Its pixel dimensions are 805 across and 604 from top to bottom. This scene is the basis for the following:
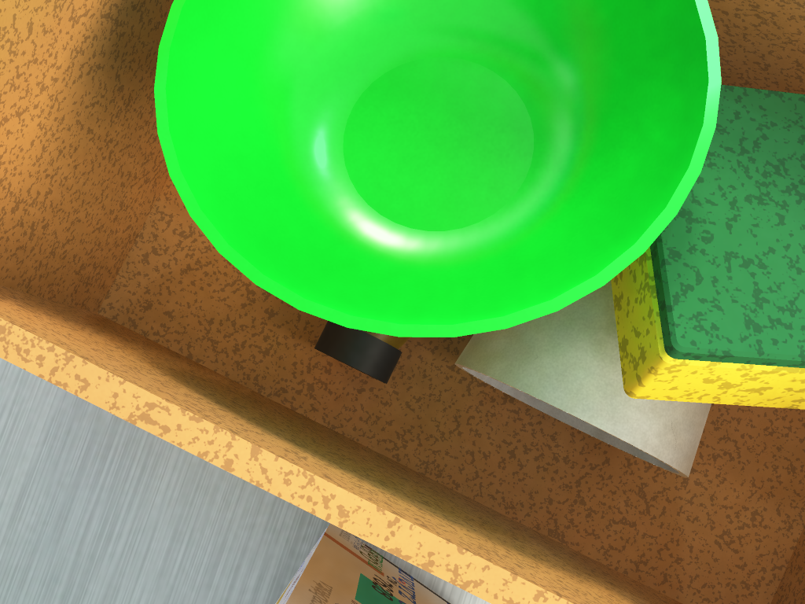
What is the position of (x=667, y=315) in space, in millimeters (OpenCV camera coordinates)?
(65, 3, 227)

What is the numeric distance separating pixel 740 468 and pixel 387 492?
0.19 m

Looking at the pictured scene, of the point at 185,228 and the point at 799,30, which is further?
the point at 185,228

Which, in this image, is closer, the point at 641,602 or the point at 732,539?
the point at 641,602

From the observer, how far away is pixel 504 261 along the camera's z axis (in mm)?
255

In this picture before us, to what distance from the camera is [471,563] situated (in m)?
0.19

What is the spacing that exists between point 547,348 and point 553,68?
0.09 metres

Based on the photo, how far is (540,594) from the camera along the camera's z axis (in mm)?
193

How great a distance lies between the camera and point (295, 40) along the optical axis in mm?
273

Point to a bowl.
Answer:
[435, 148]

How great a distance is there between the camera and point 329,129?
0.28 m

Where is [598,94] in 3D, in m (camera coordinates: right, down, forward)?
(0.056, -0.059, 0.264)

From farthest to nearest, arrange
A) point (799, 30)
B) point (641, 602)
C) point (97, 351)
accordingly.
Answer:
1. point (799, 30)
2. point (641, 602)
3. point (97, 351)

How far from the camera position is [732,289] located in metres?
0.23

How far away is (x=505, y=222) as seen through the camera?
26.4 cm

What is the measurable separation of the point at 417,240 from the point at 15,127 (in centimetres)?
11.2

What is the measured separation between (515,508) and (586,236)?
0.15 metres

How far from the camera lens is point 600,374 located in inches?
10.99
